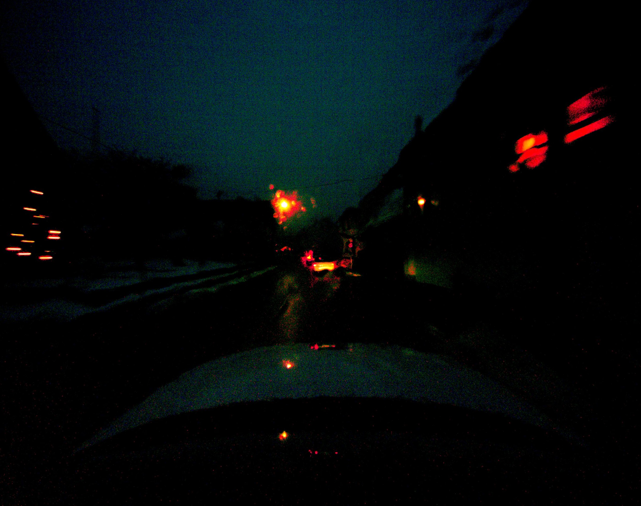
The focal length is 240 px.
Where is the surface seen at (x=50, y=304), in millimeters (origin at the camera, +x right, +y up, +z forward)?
(-7515, -1418, 6572)

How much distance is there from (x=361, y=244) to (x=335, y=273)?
7.49 metres

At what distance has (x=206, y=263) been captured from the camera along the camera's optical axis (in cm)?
2118

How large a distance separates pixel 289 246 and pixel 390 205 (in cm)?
5564

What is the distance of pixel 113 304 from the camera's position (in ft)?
23.4

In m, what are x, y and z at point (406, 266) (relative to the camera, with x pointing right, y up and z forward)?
(4.81, -0.88, 14.17)

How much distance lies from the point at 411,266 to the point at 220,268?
1195cm

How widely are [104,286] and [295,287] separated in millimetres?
6447

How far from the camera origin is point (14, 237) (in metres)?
9.78

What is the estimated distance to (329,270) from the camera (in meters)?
17.3

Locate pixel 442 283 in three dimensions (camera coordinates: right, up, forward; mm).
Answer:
(5340, -1438, 10869)

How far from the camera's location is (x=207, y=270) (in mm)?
14535

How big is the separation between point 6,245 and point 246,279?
10.9 m

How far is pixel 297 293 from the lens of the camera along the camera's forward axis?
29.6 ft

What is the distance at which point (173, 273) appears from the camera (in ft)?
40.1

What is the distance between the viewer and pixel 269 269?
903 inches

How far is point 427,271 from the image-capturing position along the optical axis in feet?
40.4
